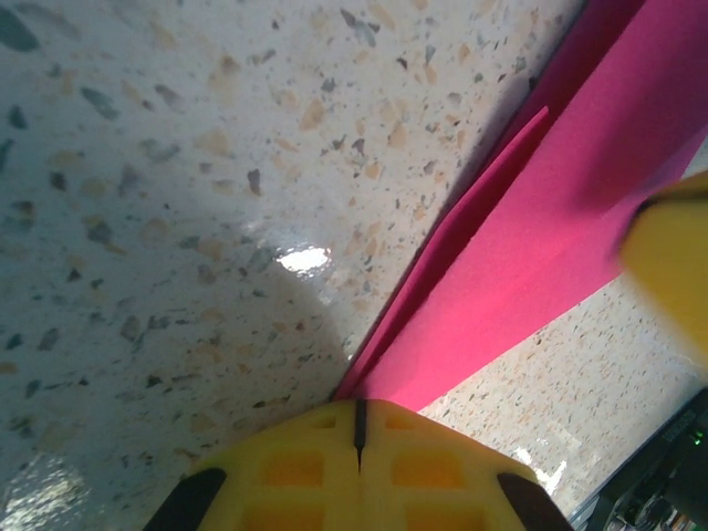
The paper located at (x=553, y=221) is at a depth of 107 mm.
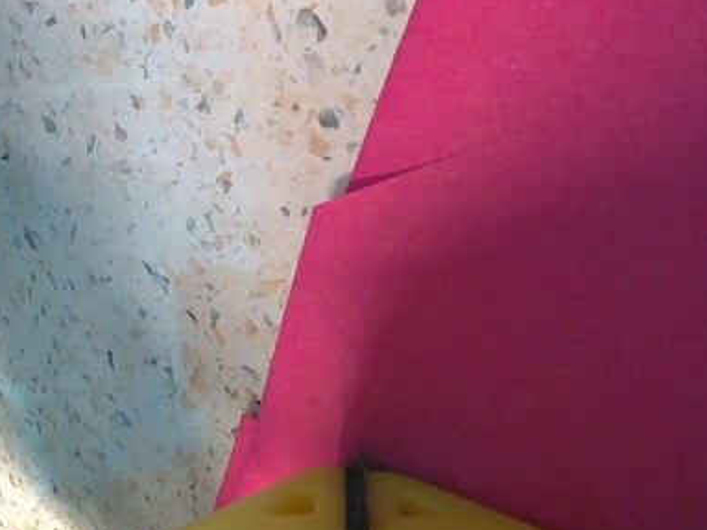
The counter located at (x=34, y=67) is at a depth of 120 mm.
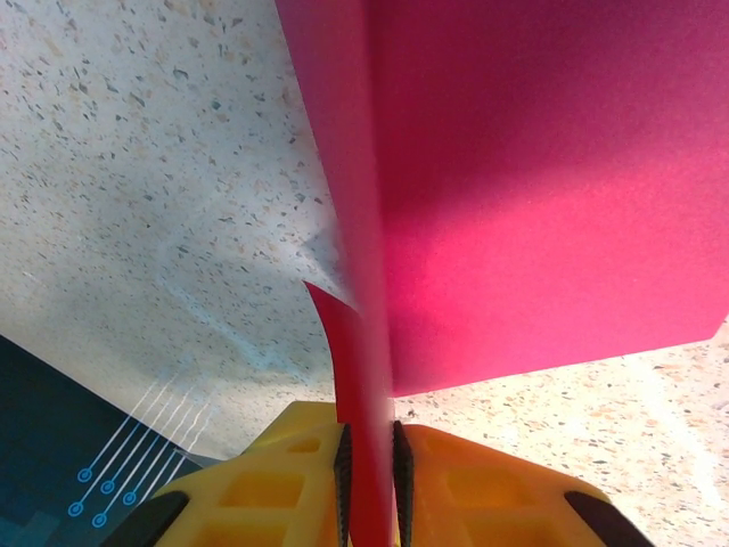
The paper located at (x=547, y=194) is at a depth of 93 mm.
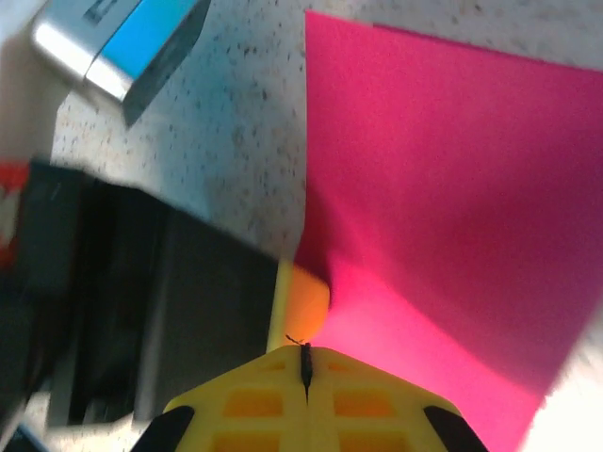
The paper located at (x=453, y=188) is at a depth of 113 mm.
